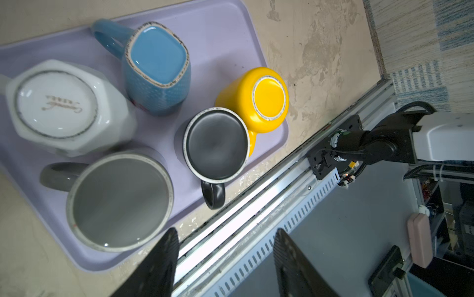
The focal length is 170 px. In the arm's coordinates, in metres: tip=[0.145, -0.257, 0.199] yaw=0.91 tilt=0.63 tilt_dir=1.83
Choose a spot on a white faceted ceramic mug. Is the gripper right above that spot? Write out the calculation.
White faceted ceramic mug: pixel (56, 108)
Spot straight below the gripper: (182, 181)
Error right in the image ≈ -0.104 m
Error up in the image ≈ 0.076 m
Image right, in the arm's axes = (cos(yaw), sin(yaw)) = (cos(0.91), sin(0.91)) = (0.614, 0.790)
Image up, in the arm's axes = (-sin(yaw), cos(yaw)) = (-0.790, 0.614)
Move = error right * image right + error up * image up = -0.104 * (0.614, 0.790) + 0.076 * (-0.790, 0.614) = (-0.124, -0.035) m
Goal = tip + move = (0.145, -0.257) + (-0.124, -0.035) = (0.021, -0.292) m
Distance to move = sqrt((-0.124)^2 + (-0.035)^2) = 0.129 m
Lined up (within 0.02 m)? 0.129 >= 0.02, so no
